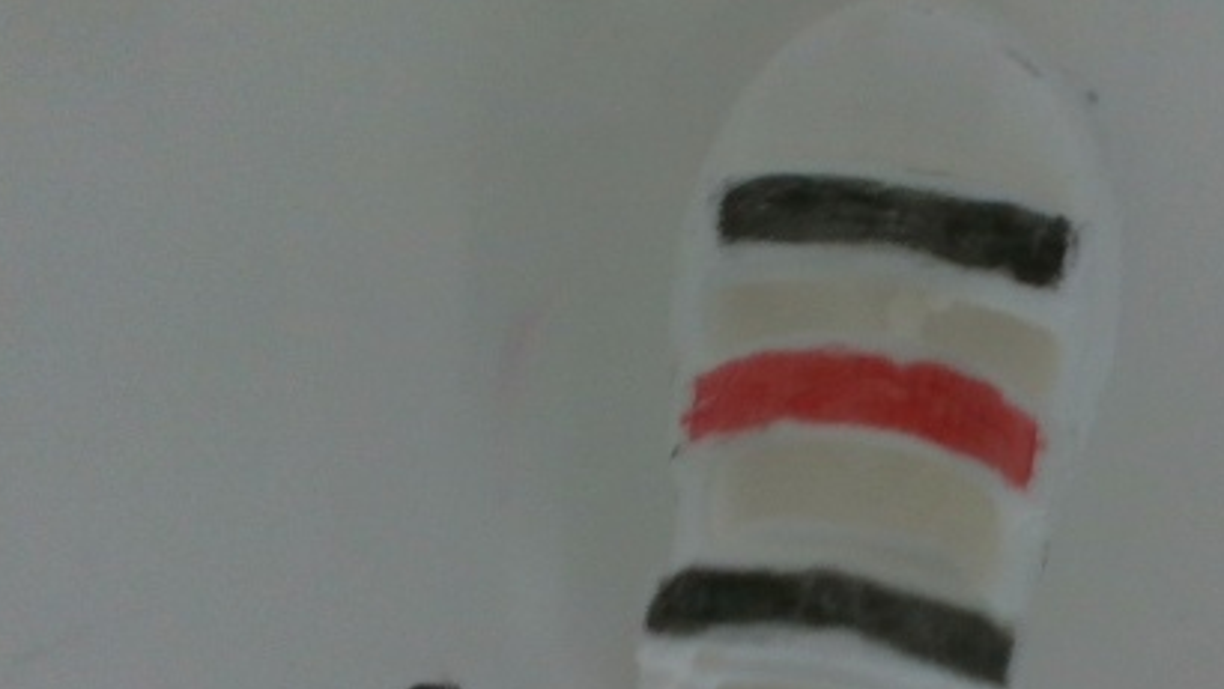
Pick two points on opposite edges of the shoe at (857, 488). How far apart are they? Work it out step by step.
Actual span ≈ 4.3 cm
Opposite edges: (676, 470), (1048, 508)
Span in pixels = √((1048 - 676)² + (508 - 470)²) = 374 px
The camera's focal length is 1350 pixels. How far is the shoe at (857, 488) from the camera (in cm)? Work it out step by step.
Depth = focal length · actual span / span in pixels = 1350 · 4.3 / 374 = 15.5 cm
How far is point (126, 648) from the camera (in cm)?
20.8
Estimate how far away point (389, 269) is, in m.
0.192
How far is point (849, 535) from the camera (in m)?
0.145
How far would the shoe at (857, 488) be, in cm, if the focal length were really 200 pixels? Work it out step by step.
Depth = focal length · actual span / span in pixels = 200 · 4.3 / 374 = 2.3 cm
